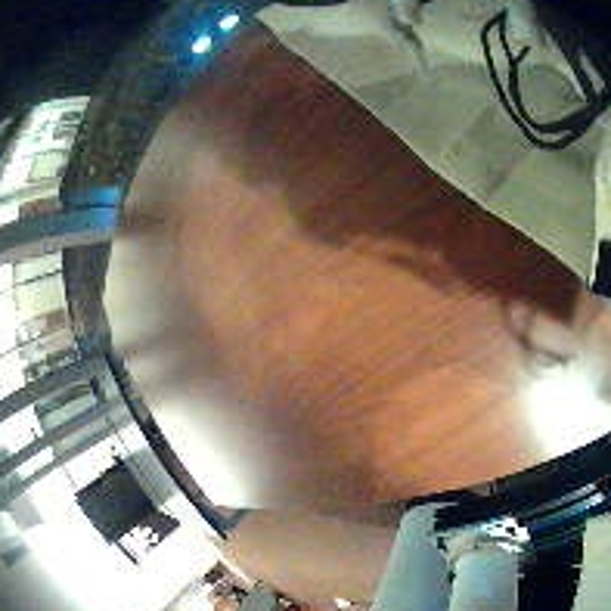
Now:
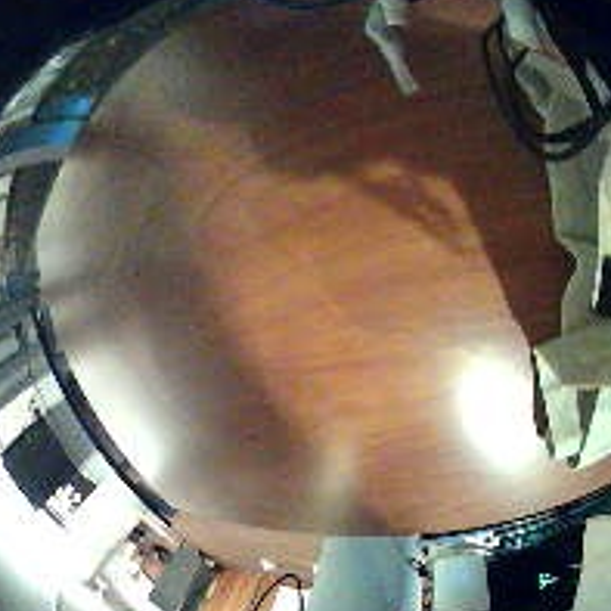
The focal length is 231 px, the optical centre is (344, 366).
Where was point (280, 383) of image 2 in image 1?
[241, 347]
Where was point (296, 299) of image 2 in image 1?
[235, 289]
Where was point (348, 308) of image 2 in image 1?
[256, 284]
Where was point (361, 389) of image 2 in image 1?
[278, 336]
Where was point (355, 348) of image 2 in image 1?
[266, 308]
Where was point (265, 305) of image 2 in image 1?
[224, 299]
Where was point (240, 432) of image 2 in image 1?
[232, 397]
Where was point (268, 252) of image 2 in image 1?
[219, 269]
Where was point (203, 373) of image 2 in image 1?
[207, 356]
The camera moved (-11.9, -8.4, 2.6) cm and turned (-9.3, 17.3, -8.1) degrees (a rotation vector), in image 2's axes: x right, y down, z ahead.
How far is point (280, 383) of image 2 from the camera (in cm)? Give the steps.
Same point in image 1: (241, 347)
Lens distortion: small
With the camera's turn undone = (241, 347) rotated by (9.3, -17.3, 8.1) degrees = (143, 276)
Disparity in x = 143 − 280 = -137 px
Pixels from centre = 143 − 344 = -201 px
Depth = (focal length × move right − pixels from centre × move ahead) / disparity = (231 × (-11.9) − (-201) × 2.6) / (-137) = (-2748.9 − (-522.6)) / (-137) = -2226.3 / (-137) = 16.3 cm
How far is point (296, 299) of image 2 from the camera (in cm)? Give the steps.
Same point in image 1: (235, 289)
Lens distortion: too large to triangulate
Depth by eye ≈ 12.5 cm
